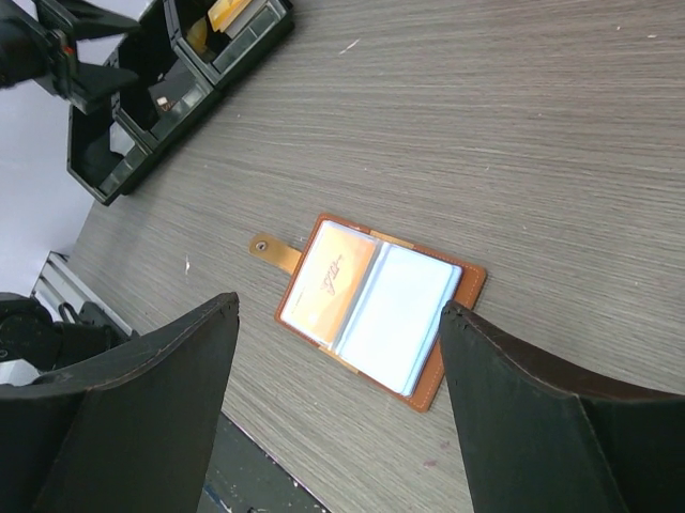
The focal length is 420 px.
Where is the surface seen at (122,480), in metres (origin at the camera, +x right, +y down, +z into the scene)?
(-0.040, 0.040, 0.074)

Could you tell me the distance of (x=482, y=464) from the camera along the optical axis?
0.102 m

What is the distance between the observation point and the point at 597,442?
2.24 inches

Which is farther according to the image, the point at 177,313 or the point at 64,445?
the point at 177,313

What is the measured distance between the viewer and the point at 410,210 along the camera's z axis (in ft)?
1.060

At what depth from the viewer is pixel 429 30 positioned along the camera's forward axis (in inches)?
14.19

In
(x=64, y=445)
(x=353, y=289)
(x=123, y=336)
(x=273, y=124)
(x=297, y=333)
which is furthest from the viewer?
(x=123, y=336)

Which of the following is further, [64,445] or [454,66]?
[454,66]

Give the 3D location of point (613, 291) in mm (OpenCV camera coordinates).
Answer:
(150, 20, 232)

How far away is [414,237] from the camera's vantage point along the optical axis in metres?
0.315

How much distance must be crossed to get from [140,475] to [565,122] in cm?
29.6

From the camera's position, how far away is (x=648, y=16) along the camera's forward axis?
260 mm

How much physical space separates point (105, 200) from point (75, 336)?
19.5cm

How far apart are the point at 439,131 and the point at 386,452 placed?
23.9 centimetres

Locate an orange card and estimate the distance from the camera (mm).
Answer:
(332,279), 339 mm

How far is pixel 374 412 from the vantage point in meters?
0.295

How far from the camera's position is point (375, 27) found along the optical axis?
1.313 ft

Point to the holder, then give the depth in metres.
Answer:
[455,283], 0.278 metres

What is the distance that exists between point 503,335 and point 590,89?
9.42 inches
